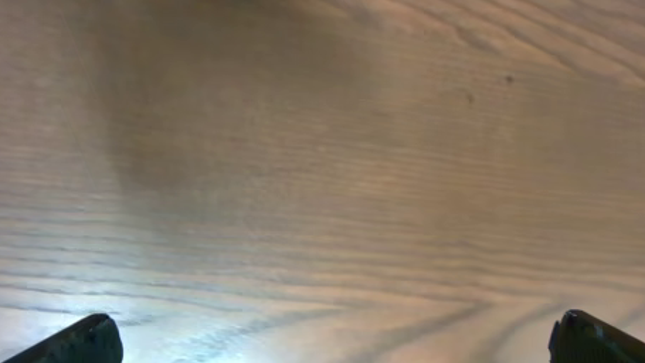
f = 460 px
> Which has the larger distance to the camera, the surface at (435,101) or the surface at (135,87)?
surface at (435,101)
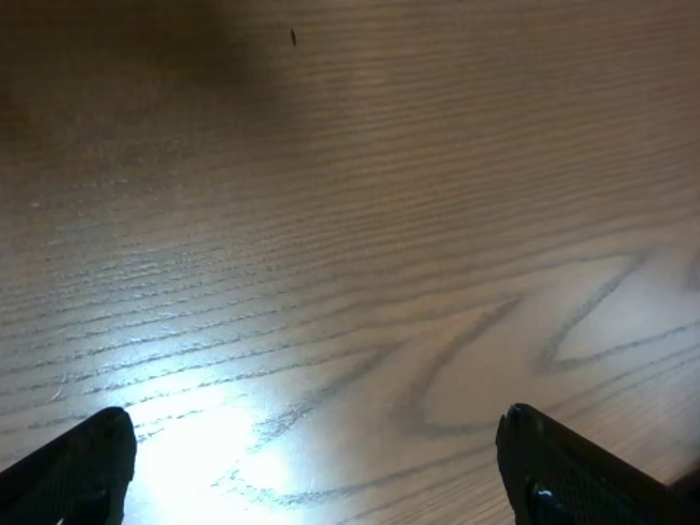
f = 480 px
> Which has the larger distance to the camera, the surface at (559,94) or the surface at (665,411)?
surface at (665,411)
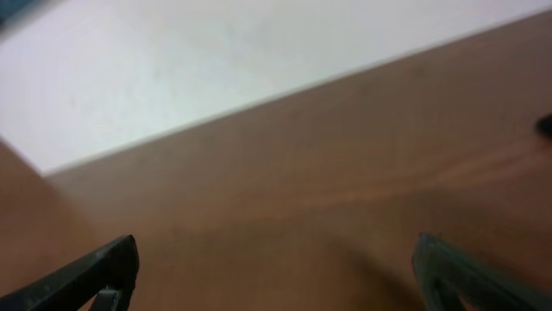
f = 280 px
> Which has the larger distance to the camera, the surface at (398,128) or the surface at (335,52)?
surface at (335,52)
